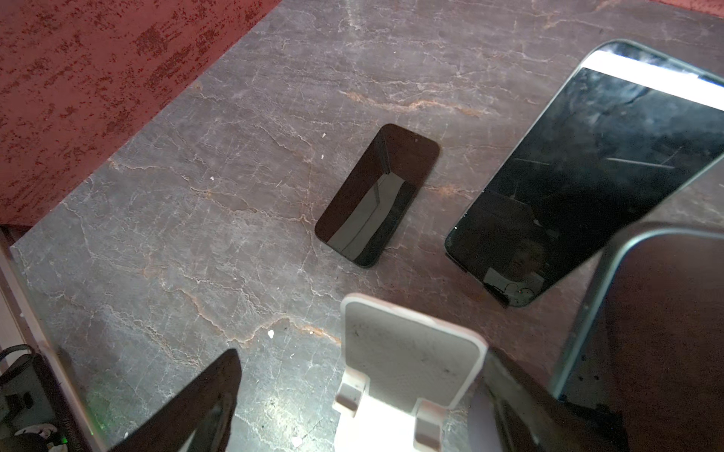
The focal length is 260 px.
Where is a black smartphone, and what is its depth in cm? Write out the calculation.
Pixel: (363, 214)
Endpoints: (339, 253), (412, 132)
Span in the image = √((412 - 339)² + (253 - 132)²) = 141 px
Actual span ≈ 14.6 cm
Depth = focal length × actual span / span in the image = 260 × 14.6 / 141 = 26.9 cm
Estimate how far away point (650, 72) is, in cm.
11.8
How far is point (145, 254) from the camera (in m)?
0.284
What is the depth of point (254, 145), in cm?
31.8
